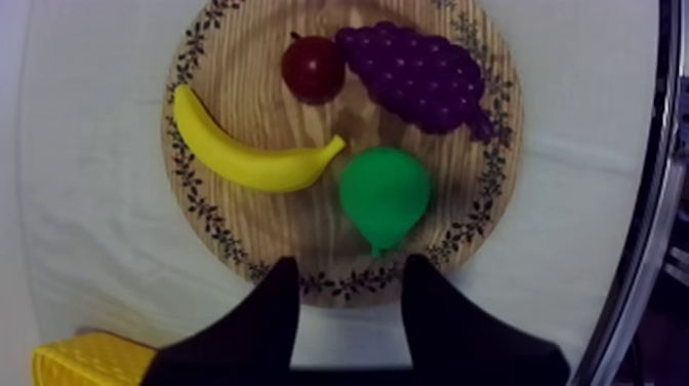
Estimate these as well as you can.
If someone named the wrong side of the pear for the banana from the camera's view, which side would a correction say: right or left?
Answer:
Left.
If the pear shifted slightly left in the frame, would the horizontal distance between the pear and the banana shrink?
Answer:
Yes.
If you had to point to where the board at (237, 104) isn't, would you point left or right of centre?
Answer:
Right.
